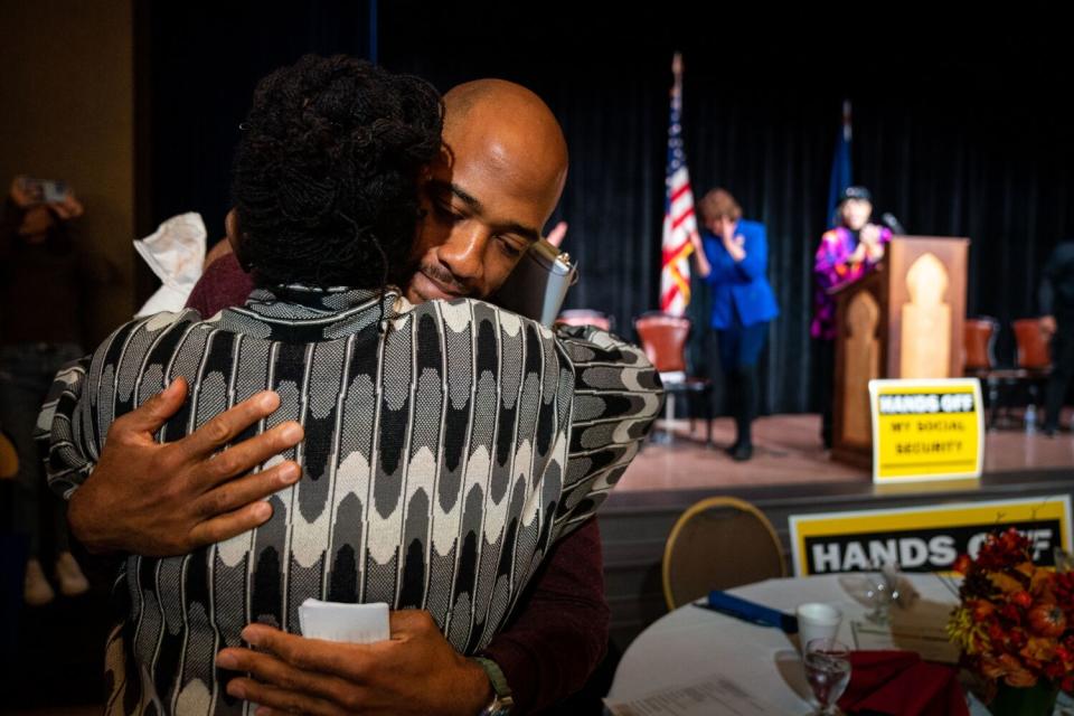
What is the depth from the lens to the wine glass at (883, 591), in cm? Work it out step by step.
Opposite edges: (892, 565), (882, 625)
Real size across the view: about 14.0 cm
Apparent size = sqrt((892 - 882)^2 + (625 - 565)^2) = 61 px
Focal length: about 800 px
Depth = focal length * real size / apparent size = 800 * 14.0 / 61 = 183.6 cm
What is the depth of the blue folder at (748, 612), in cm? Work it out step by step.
Opposite edges: (706, 597), (798, 627)
Real size across the view: about 21.9 cm
Apparent size = sqrt((798 - 706)^2 + (627 - 597)^2) = 97 px
Depth = focal length * real size / apparent size = 800 * 21.9 / 97 = 180.6 cm
